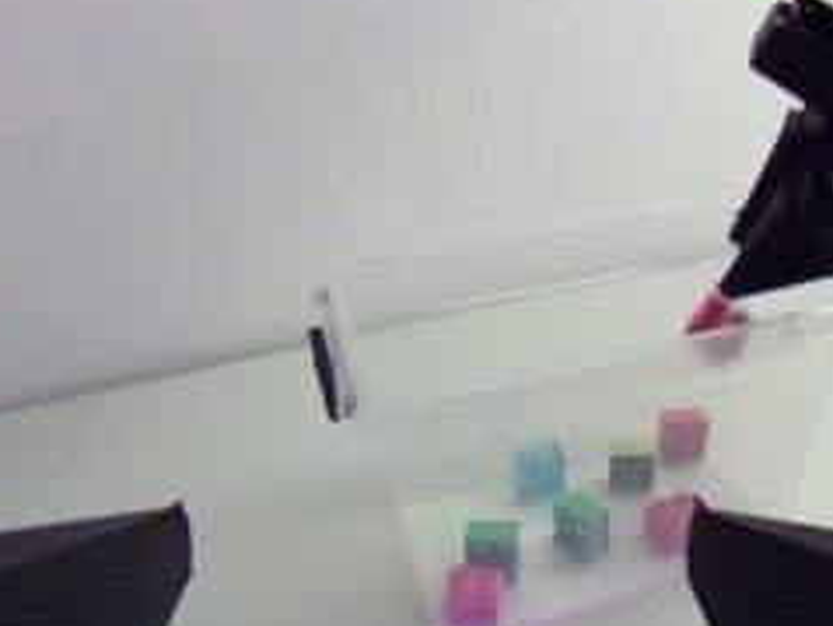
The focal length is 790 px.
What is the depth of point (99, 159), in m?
0.662
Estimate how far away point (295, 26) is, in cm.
66.9
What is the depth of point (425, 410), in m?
0.330
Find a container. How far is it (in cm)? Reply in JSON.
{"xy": [505, 344], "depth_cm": 51.8}
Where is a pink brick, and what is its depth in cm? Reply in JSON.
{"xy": [474, 585], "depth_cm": 42.5}
